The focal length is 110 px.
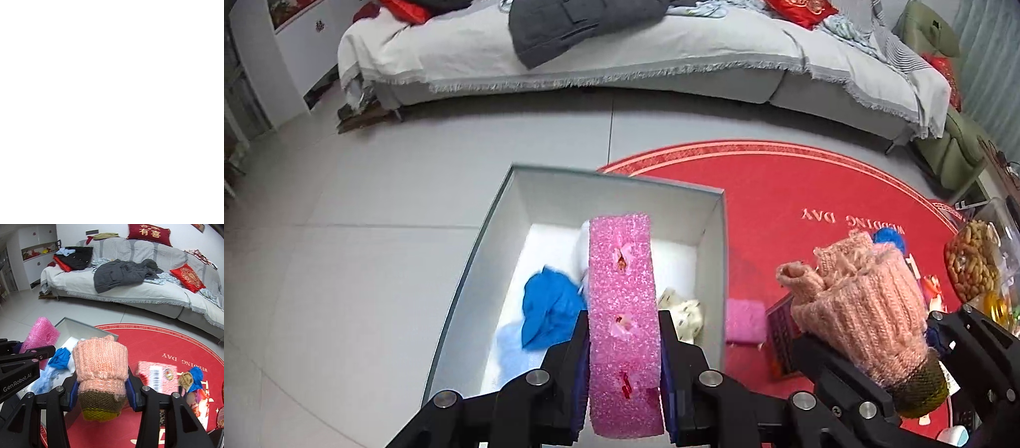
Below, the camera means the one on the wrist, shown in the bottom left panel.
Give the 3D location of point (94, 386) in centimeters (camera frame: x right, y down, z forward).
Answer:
(-1.3, 3.9, 7.4)

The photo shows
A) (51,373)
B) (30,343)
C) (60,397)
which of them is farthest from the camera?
(51,373)

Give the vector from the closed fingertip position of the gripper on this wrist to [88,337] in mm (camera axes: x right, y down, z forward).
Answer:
(-66, -38, 214)

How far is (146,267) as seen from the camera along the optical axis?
1006 mm

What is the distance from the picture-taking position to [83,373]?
8.1 centimetres

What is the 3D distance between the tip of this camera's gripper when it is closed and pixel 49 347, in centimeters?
8.2

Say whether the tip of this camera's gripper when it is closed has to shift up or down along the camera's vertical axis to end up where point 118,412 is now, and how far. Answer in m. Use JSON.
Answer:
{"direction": "down", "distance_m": 0.024}

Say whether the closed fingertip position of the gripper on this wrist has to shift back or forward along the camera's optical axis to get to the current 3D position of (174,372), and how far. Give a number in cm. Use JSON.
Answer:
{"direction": "forward", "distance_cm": 2.7}

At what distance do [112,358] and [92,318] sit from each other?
1.10 meters

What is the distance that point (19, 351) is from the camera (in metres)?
0.10

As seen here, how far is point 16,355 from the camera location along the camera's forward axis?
72 mm

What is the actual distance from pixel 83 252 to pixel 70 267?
0.34 m

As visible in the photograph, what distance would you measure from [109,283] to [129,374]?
0.99m

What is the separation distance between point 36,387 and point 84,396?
0.831 feet

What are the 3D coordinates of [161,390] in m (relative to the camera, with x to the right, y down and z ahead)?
(0.076, 0.080, 0.132)

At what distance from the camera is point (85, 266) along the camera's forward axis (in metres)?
1.22

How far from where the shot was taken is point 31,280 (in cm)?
205.4

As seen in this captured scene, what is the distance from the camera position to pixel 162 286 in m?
0.84

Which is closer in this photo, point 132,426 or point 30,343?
point 30,343

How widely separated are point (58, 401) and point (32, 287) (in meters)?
3.43

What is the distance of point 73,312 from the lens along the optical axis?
123.4cm

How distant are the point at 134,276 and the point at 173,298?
41.0 centimetres

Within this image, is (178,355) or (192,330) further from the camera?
(192,330)

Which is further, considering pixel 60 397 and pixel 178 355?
pixel 178 355

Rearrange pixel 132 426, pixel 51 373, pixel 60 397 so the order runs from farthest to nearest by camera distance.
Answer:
pixel 51 373 > pixel 132 426 > pixel 60 397

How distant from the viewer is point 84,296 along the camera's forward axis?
1.16m

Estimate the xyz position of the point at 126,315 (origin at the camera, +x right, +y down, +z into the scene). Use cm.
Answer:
(17.2, -23.6, 120.3)
